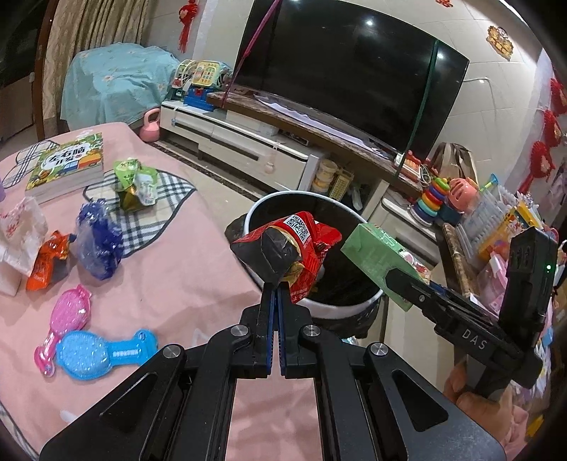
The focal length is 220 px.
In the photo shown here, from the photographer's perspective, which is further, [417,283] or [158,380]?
[417,283]

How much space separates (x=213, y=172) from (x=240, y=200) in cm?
30.3

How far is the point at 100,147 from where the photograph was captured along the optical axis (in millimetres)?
295

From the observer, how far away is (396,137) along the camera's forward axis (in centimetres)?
89.0

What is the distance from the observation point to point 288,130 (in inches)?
38.65

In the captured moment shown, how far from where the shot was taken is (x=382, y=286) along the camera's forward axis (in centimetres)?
16.5

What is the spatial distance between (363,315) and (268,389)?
0.136 meters

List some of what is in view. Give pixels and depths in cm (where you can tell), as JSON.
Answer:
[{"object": "blue wrapper", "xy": [97, 239], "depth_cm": 15.7}, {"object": "orange wrapper", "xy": [47, 261]}, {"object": "red wrapper", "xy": [287, 248], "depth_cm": 11.6}, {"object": "bin", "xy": [349, 303]}, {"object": "green packet", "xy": [136, 184], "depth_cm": 24.4}, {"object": "counter", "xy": [170, 269], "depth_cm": 21.0}]

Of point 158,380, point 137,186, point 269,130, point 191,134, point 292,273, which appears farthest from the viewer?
point 191,134

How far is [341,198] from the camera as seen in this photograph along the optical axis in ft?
3.541

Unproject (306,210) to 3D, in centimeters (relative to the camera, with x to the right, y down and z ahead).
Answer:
(5.5, -3.7, 35.6)

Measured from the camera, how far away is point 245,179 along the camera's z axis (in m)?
1.253

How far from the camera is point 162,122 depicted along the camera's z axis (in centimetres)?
131.4

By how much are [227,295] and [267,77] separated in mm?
1258

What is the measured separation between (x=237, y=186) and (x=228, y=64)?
2.977 feet

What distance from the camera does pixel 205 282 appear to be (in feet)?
0.690

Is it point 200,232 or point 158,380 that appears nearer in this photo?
point 158,380

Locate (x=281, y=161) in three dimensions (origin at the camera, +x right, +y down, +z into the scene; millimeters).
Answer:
(46, -360, 1055)
